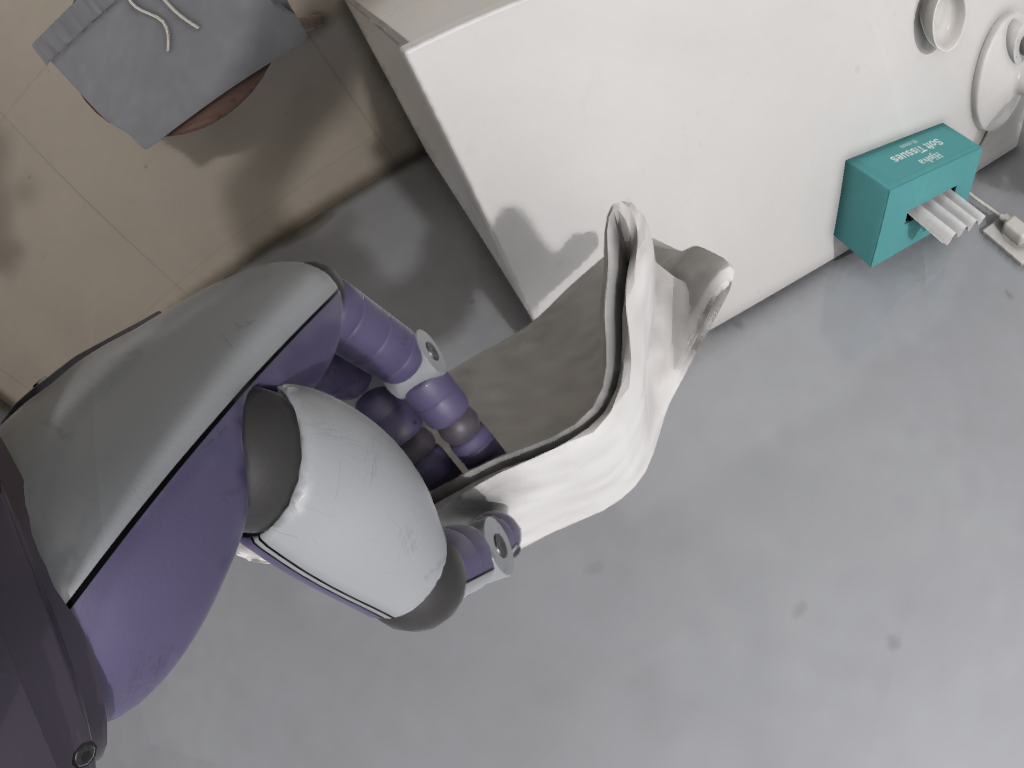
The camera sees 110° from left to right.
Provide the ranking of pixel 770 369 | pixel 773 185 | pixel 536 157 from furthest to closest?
pixel 770 369 > pixel 773 185 > pixel 536 157

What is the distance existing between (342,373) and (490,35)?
273mm

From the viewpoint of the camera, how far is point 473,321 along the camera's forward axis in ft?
2.58

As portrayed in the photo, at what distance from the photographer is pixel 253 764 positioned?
0.50 metres

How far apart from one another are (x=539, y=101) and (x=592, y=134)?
5.7 centimetres

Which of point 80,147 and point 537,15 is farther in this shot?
point 80,147

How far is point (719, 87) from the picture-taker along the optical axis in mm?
389

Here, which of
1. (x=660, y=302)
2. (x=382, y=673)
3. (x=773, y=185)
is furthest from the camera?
(x=382, y=673)

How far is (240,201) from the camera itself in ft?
3.50

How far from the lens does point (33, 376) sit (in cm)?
109.0

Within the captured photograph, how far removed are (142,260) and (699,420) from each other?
124.8 cm

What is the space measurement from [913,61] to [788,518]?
0.55 m

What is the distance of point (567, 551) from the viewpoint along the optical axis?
0.55m

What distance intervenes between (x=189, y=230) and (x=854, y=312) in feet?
4.31

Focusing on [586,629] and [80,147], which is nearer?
[586,629]

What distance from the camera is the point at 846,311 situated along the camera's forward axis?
1.917 ft

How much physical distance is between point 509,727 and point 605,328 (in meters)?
0.46

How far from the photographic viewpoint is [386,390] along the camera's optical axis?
185mm

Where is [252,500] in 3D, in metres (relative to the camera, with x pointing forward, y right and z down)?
(0.073, -0.039, 0.018)

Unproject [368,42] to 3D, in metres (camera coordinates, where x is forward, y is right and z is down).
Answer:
(0.901, -0.291, -0.692)

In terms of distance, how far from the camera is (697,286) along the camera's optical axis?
0.810ft

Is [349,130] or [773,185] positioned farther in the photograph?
[349,130]

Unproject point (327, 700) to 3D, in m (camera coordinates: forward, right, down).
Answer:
(0.529, -0.218, 0.375)
